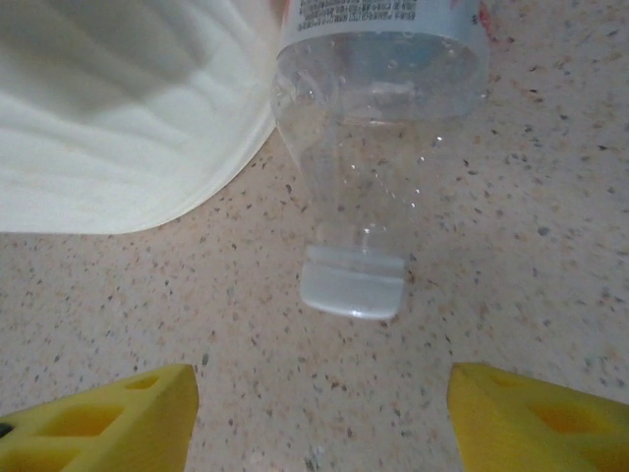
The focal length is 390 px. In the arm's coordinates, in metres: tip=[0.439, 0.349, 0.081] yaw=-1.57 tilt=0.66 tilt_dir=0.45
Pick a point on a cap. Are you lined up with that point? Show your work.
Cap: pixel (354, 289)
Where the gripper would land if lowered vertically: (371, 347)
Gap right in the image ≈ 0.004 m
Gap up in the image ≈ 0.022 m
Image right, in the arm's axes = (cos(yaw), sin(yaw)) = (cos(-1.57), sin(-1.57)) = (0.001, -1.000)
Image up, in the arm's axes = (-sin(yaw), cos(yaw)) = (1.000, 0.001)
Move = gap right × image right + gap up × image up = 0.004 × (0.001, -1.000) + 0.022 × (1.000, 0.001) = (0.022, -0.004) m
Goal = tip + move = (0.439, 0.349) + (0.022, -0.004) = (0.461, 0.345) m
Length of the move = √(0.022² + (-0.004)²) = 0.022 m
Lined up (within 0.02 m)? 0.022 ≥ 0.02, so no
